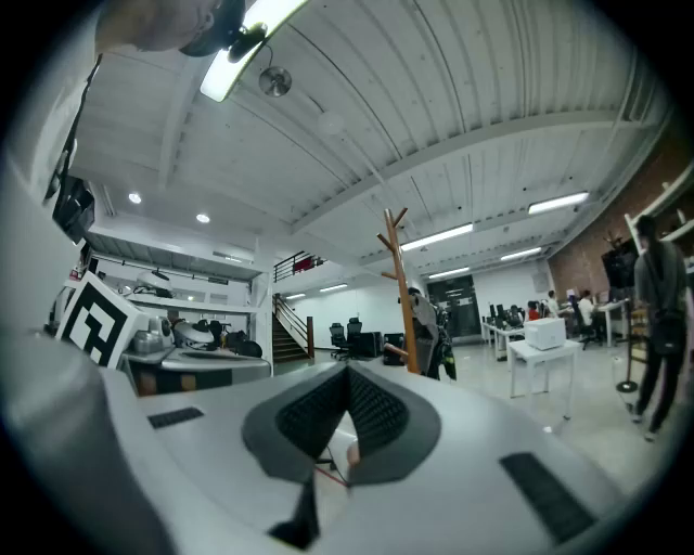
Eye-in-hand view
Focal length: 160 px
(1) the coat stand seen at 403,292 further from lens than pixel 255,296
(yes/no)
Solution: no
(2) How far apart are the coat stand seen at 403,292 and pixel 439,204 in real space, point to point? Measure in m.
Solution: Straight line: 2.294 metres.
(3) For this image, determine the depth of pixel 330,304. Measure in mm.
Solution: About 5588 millimetres from the camera.
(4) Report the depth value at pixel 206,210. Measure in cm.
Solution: Approximately 169.8 centimetres.
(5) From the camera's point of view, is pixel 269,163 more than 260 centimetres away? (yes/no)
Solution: no
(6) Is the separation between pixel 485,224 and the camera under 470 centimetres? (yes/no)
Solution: yes
